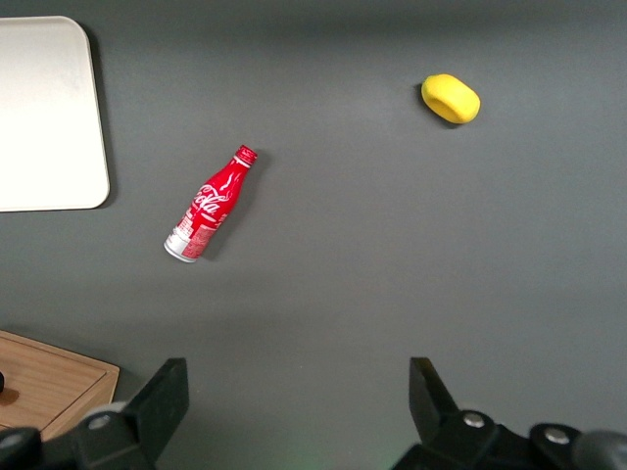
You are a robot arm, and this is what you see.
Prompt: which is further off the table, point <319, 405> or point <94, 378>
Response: It's point <94, 378>.

